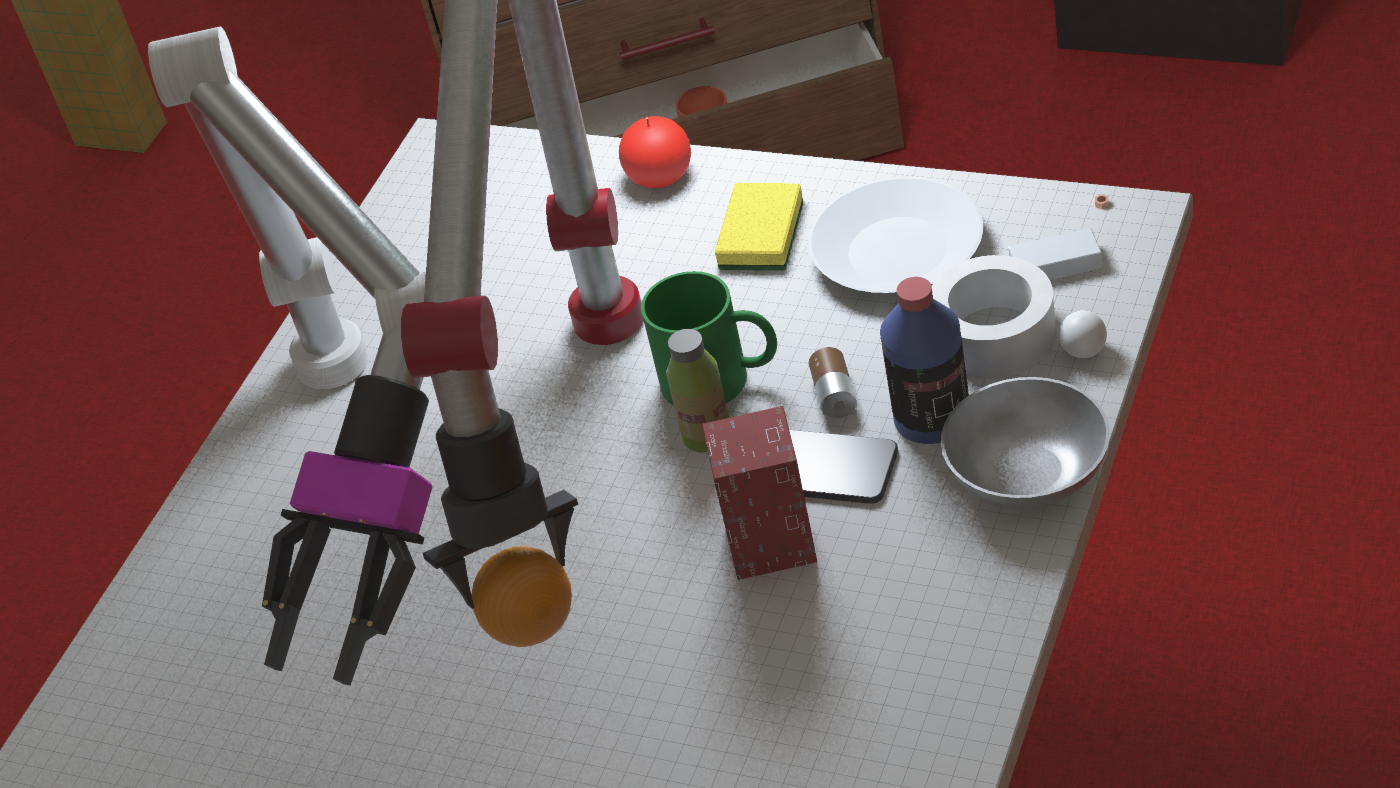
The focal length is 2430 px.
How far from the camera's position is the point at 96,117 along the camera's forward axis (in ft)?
12.46

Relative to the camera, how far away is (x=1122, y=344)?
220.1 centimetres

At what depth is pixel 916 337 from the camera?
2076 millimetres

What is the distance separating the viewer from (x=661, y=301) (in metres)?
2.23

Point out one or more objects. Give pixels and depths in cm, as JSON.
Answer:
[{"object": "bowl", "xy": [1025, 441], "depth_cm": 212.9}, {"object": "bottle", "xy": [694, 387], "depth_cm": 213.6}]

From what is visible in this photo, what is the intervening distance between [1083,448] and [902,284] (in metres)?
0.21

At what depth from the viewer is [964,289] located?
2240mm

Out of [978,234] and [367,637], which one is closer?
[367,637]

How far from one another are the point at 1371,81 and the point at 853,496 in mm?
1655

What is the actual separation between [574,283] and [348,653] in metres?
0.61

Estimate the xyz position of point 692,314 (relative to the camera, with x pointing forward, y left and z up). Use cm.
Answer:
(225.4, 0.7, 7.4)

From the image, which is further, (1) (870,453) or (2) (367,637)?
(1) (870,453)

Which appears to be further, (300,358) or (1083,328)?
(300,358)

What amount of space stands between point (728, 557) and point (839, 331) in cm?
28.9

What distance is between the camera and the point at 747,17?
133.97 inches

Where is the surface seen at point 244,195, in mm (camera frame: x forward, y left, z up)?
(2122, 397, 173)

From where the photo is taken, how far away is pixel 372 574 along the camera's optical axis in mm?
1911

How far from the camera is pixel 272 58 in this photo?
12.967 ft
